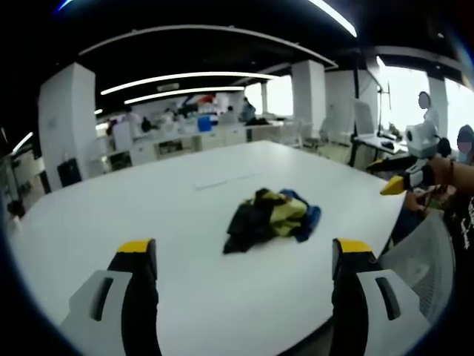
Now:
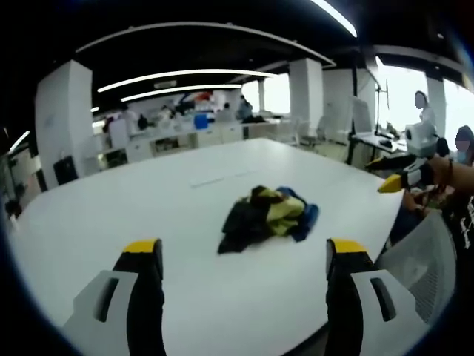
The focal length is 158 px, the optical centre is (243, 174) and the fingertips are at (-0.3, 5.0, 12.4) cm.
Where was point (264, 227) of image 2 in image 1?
[268, 228]
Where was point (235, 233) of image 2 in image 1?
[240, 235]
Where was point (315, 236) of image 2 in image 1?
[317, 237]
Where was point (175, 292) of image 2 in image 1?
[179, 291]
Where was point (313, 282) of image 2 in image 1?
[315, 282]
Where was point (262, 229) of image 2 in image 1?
[265, 230]
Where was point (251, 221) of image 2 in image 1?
[255, 222]
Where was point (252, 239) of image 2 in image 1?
[255, 239]
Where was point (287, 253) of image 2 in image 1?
[290, 253]
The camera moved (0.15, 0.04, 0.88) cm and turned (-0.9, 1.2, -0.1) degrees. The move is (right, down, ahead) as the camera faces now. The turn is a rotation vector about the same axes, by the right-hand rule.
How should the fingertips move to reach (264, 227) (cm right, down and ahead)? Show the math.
Same point in image 1: (268, 228)
Lens distortion: small
Corrected for the turn = (268, 228) rotated by (0.9, -1.2, 0.1) degrees = (264, 225)
Parallax in y = 225 - 227 = -2 px, too small to triangulate
Depth ≈ 32.6 cm
Right of the camera ≈ 4.7 cm
Down from the camera ≈ 11.4 cm
From the fingertips = (right, down, depth) - fingertips = (4.7, 11.4, 32.6) - (-0.3, 5.0, 12.4) = (5.0, 6.4, 20.2) cm
Between the fingers? no
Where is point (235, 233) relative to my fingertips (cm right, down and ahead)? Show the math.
Same point in image 1: (240, 235)
Lens distortion: small
Corrected for the turn = (240, 235) rotated by (0.9, -1.2, 0.1) degrees = (237, 232)
Parallax in x = 237 - 235 = 2 px, too small to triangulate
Depth ≈ 32.3 cm
Right of the camera ≈ -1.6 cm
Down from the camera ≈ 12.8 cm
From the fingertips = (right, down, depth) - fingertips = (-1.6, 12.8, 32.3) - (-0.3, 5.0, 12.4) = (-1.3, 7.8, 19.9) cm
Between the fingers? no
